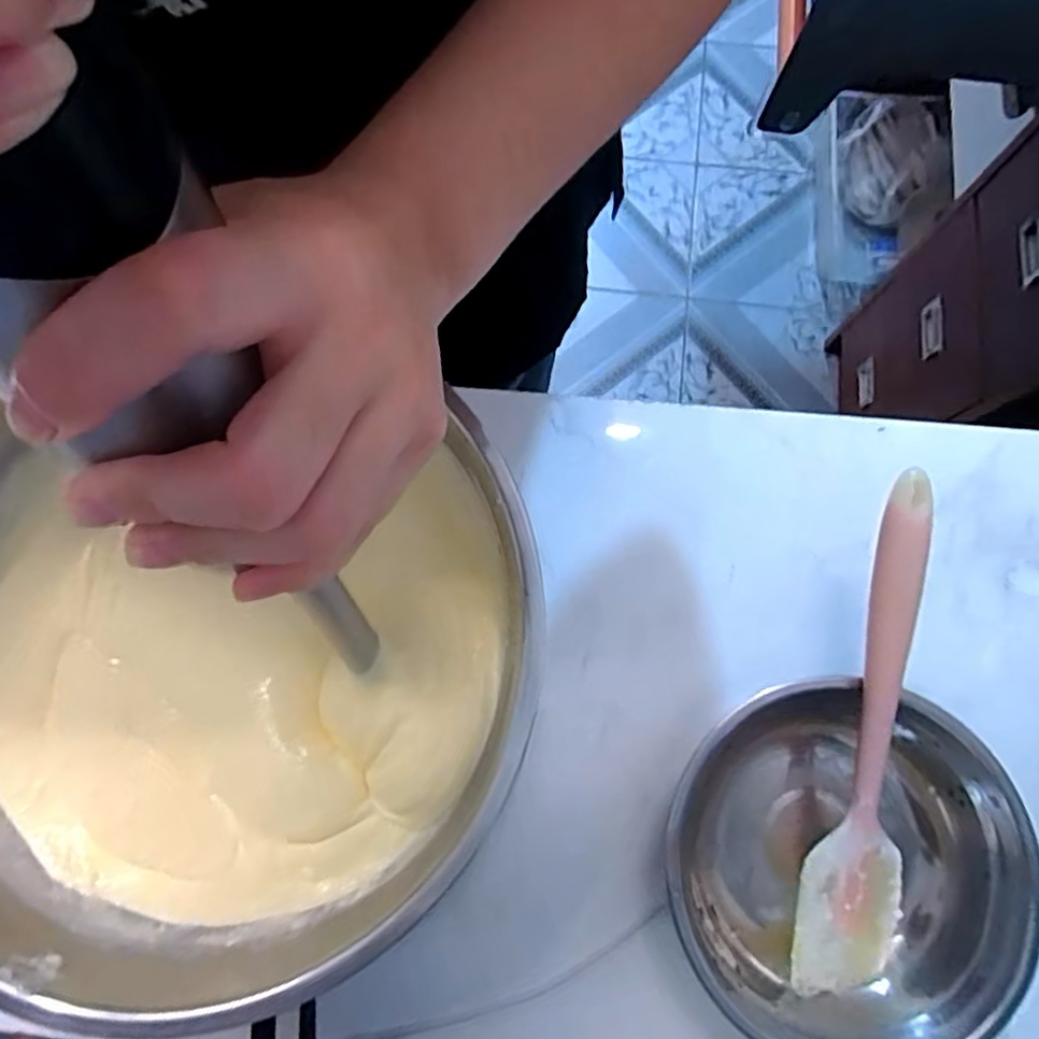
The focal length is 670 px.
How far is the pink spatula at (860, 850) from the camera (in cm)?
34.2
